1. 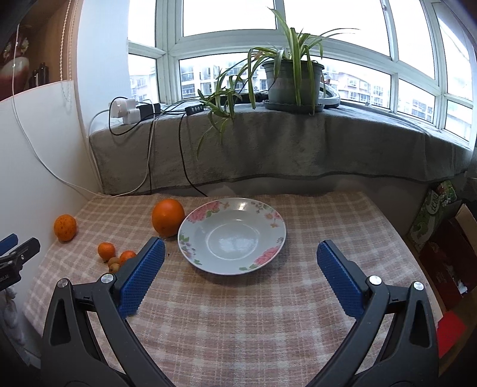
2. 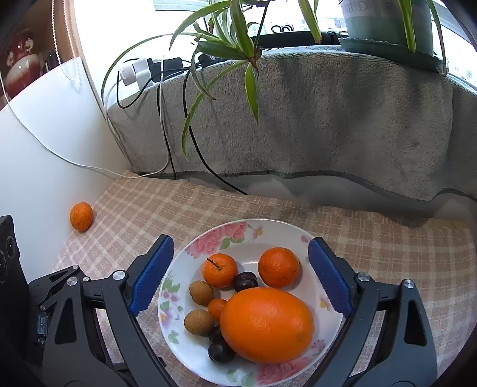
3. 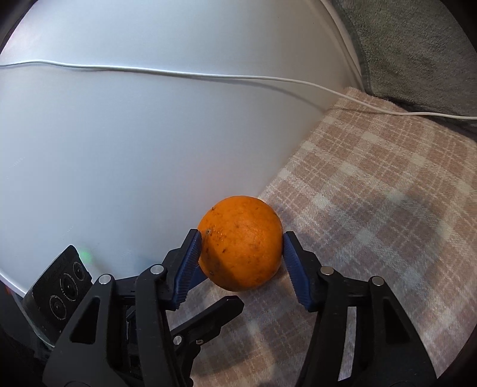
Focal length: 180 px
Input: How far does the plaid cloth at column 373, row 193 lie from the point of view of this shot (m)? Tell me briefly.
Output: Somewhere near 0.081m.
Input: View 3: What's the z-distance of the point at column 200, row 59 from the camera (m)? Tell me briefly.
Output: Depth: 0.105m.
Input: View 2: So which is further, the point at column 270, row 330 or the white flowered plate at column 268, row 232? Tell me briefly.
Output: The white flowered plate at column 268, row 232 is further away.
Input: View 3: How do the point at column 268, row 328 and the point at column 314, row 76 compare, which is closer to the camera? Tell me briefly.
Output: I'd say the point at column 268, row 328.
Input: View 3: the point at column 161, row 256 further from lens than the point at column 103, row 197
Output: Yes.
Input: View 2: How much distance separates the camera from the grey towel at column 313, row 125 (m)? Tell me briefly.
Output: The camera is 0.189m from the grey towel at column 313, row 125.
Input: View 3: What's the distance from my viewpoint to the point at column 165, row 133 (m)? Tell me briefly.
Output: 0.124m.
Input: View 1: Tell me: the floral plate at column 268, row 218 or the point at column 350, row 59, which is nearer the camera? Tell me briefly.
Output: I'd say the floral plate at column 268, row 218.
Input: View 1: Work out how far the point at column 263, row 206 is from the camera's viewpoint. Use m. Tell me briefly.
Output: That's 0.348m.
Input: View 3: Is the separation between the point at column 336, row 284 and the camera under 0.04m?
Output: No.
